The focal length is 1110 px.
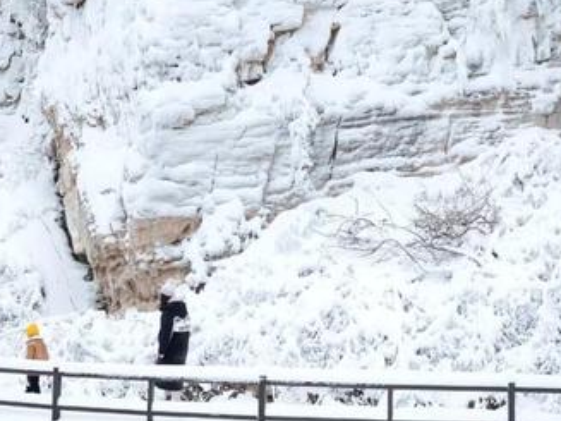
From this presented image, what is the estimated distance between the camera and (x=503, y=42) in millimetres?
23116

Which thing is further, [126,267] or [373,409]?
[126,267]

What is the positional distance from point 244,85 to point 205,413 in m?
9.71

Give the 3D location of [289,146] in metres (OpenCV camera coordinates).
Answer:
(0.17, -1.29, 22.50)

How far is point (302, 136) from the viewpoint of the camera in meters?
22.3

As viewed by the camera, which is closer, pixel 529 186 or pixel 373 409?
pixel 373 409

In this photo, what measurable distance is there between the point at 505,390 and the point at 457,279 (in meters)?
5.62

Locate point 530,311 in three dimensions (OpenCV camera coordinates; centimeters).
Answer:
(427, 172, 1889)

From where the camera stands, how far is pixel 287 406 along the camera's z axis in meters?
16.6

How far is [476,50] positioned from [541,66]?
4.57 ft

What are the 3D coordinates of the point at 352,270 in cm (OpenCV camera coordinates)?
(132, 110, 2034)

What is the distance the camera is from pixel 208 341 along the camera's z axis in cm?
1988

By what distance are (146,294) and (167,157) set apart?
2777 mm

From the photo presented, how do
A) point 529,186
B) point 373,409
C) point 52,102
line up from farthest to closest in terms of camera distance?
point 52,102 > point 529,186 > point 373,409

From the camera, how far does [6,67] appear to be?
2784 centimetres

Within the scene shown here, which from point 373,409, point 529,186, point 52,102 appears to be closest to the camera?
point 373,409

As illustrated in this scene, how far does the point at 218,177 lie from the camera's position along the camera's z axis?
22249mm

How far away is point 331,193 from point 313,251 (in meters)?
1.88

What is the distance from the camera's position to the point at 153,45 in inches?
893

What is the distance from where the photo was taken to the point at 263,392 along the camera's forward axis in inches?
561

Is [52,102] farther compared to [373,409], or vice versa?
[52,102]

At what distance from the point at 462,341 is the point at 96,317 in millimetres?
7200

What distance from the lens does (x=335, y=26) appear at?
23.5 m
